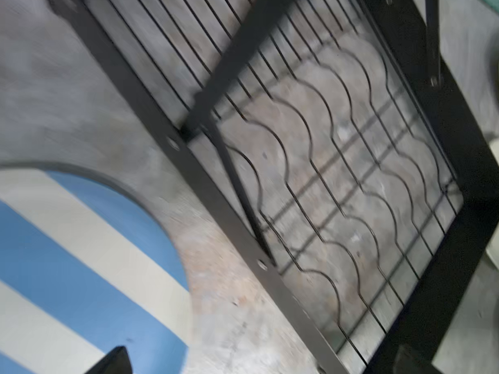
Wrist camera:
Relative to where the hand is now, is the striped plate at pixel 28,272 left or right?
Answer:
Left.
Tell me whether the jaws would still fall short of the striped plate at pixel 28,272 once pushed 20 centimeters along their axis.
Answer:
No.
